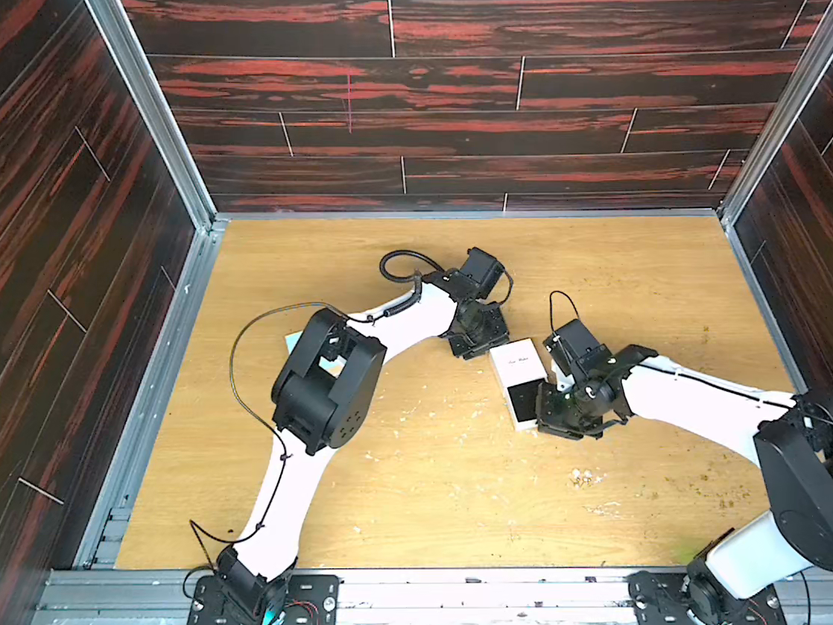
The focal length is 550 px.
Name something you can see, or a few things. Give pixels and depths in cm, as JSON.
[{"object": "aluminium front rail", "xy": [495, 618], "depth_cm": 74.9}]
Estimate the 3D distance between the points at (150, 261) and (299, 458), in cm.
64.2
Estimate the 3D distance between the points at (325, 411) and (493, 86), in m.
0.67
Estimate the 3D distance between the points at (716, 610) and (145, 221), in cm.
108.2
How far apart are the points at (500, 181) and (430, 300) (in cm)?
54.1
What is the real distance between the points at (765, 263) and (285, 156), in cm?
101.5
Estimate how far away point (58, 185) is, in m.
0.80
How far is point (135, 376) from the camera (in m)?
1.01
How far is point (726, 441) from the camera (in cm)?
53.4
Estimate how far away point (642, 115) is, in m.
1.05
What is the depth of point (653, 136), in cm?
107.8
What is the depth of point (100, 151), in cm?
89.0
